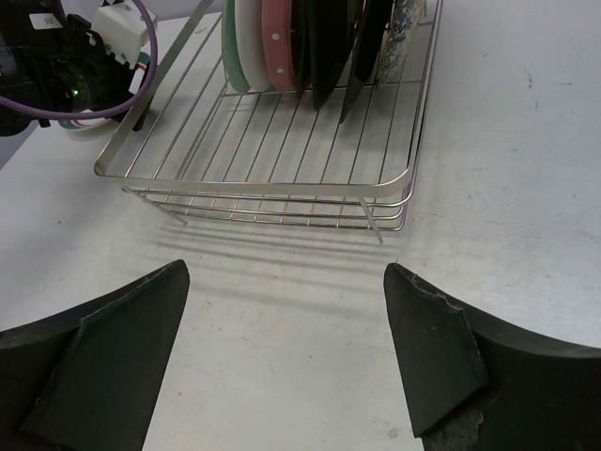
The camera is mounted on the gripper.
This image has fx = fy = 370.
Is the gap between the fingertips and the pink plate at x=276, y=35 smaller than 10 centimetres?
No.
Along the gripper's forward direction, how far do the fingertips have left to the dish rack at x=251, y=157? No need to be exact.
28 centimetres.
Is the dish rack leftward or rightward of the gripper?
Left.
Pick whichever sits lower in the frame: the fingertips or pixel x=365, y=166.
The fingertips.
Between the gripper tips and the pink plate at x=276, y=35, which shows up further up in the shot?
The pink plate at x=276, y=35.
